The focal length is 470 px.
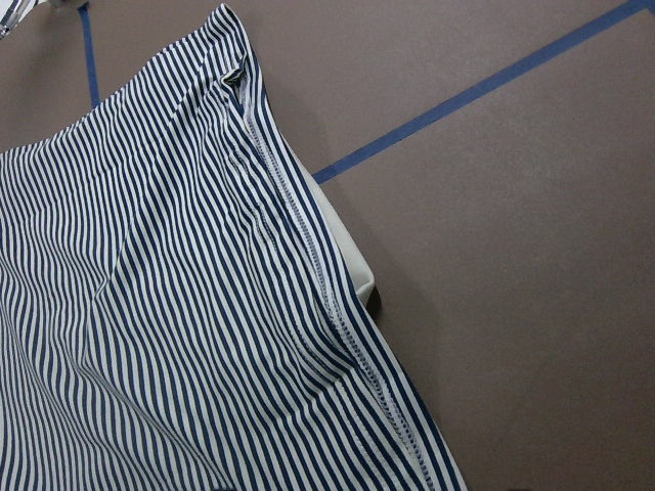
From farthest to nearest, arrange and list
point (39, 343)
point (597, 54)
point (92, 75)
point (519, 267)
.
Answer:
1. point (92, 75)
2. point (39, 343)
3. point (597, 54)
4. point (519, 267)

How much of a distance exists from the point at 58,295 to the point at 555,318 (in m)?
0.357

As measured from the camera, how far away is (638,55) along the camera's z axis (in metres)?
0.264

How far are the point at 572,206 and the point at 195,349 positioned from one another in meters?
0.237

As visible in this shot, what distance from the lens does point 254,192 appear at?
12.60 inches

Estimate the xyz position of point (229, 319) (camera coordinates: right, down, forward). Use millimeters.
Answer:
(-62, 48, 297)

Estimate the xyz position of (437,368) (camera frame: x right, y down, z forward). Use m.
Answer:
(0.057, 0.066, 0.249)

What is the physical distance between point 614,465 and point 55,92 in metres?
0.551

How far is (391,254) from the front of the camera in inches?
11.06

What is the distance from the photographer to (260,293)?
11.57 inches

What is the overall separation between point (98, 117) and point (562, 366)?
0.406 metres

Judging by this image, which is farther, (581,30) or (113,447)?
(113,447)

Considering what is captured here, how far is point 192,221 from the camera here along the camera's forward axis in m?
0.342

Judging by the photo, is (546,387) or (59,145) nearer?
(546,387)

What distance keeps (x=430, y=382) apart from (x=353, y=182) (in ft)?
0.436

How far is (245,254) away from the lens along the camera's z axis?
31.5 centimetres

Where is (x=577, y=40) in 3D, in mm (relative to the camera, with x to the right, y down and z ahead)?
(148, -121, 281)

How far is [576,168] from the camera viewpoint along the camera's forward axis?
0.840ft

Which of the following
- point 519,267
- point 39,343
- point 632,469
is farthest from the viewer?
point 39,343

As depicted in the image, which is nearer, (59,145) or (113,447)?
(113,447)

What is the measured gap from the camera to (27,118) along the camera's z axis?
48.7 centimetres

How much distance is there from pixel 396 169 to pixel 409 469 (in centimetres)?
17.2

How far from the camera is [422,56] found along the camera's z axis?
0.321m
